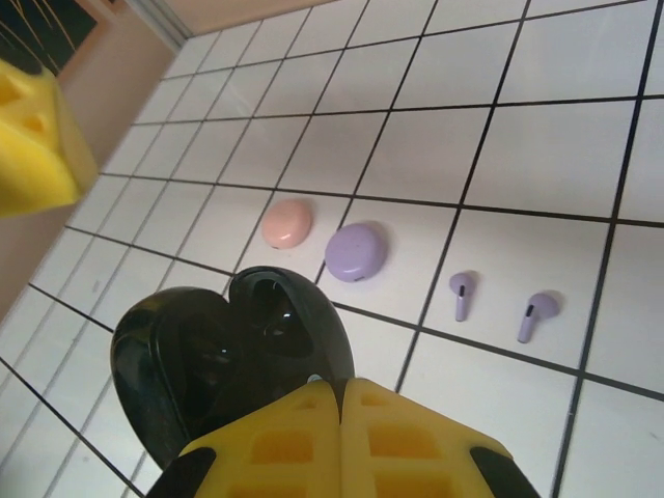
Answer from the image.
What's the camera depth reading for the counter @ [520, 136]? 31.7cm
Tell me the distance from the camera to the spot at pixel [279, 164]. 44.8cm
Need to know if the spot at pixel [16, 281] is further from the camera than the black case @ [228, 363]. Yes
From the camera's point of view, is the spot at pixel [242, 150] or the spot at pixel [129, 468] farther away? The spot at pixel [242, 150]
The spot at pixel [79, 452] closer than the spot at pixel [628, 206]? No
Distance of the spot at pixel [203, 380] from the lens? 8.9cm
How far are the spot at pixel [203, 380] and the black case @ [228, 363] from each other? 0.7cm
